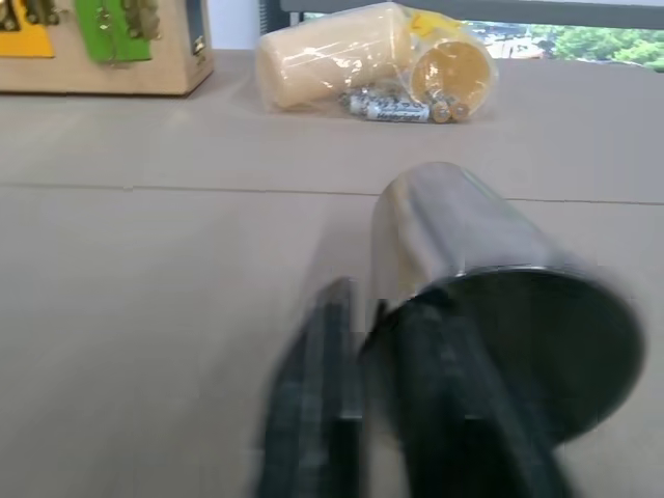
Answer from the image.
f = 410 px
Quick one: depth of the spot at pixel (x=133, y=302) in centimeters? 14.3cm
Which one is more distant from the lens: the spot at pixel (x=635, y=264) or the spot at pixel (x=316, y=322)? the spot at pixel (x=635, y=264)
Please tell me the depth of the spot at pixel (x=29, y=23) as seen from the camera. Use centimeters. 29.0cm
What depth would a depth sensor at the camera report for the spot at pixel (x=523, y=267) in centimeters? 7.4cm
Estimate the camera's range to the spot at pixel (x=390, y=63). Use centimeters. 29.3cm
